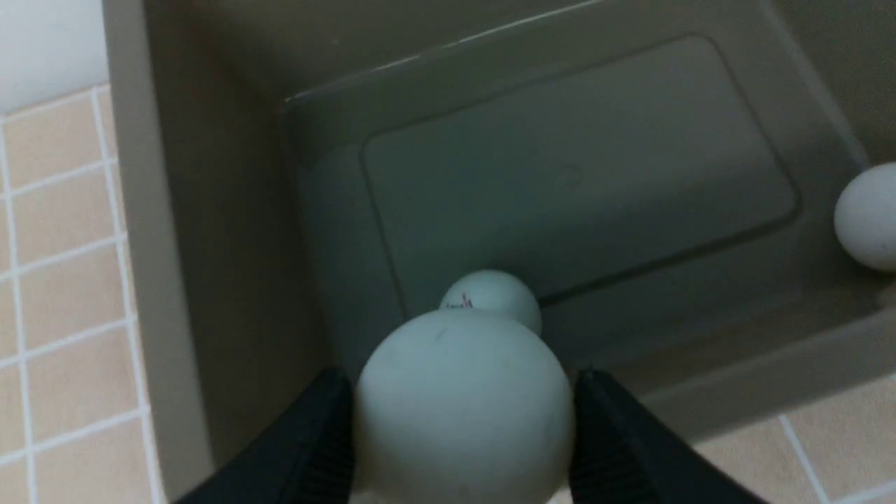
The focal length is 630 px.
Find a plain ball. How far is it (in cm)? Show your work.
Pixel: (465, 415)
Edges: (355, 406), (572, 406)
Span in the image = 572 - 355 = 217 px
True span: about 3.7 cm
Distance from the camera = focal length * true span / span in the image = 630 * 3.7 / 217 = 10.7 cm
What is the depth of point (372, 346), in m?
0.262
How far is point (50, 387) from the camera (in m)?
0.269
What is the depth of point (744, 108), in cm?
28.9
